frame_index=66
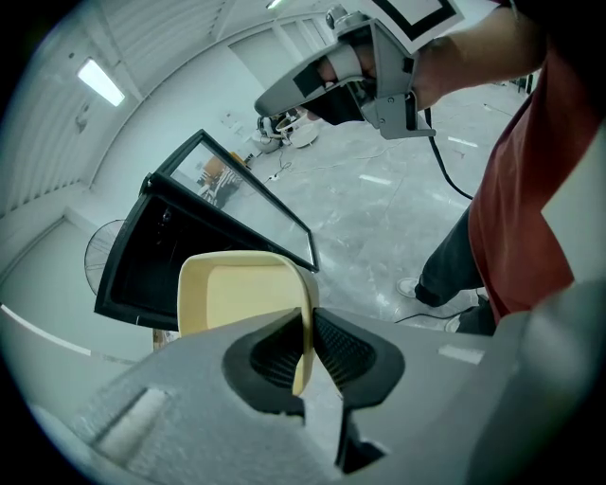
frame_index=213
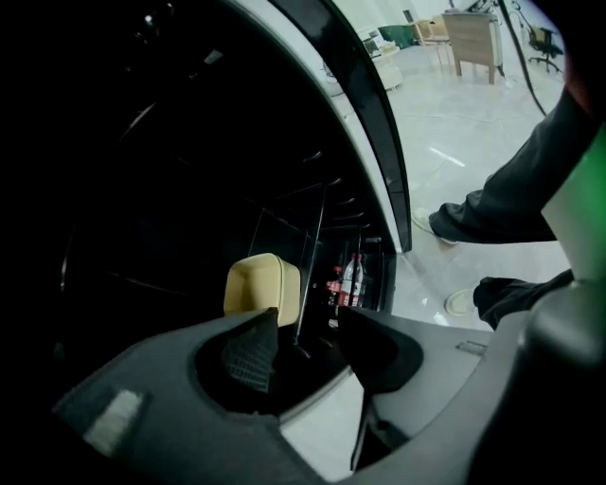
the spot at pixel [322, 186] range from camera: 10.8 in
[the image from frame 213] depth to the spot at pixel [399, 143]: 6.8 in
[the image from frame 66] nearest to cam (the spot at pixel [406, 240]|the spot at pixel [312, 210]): the spot at pixel [406, 240]
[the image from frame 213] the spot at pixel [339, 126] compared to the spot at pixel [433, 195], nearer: the spot at pixel [339, 126]
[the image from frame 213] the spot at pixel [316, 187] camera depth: 11.1 in
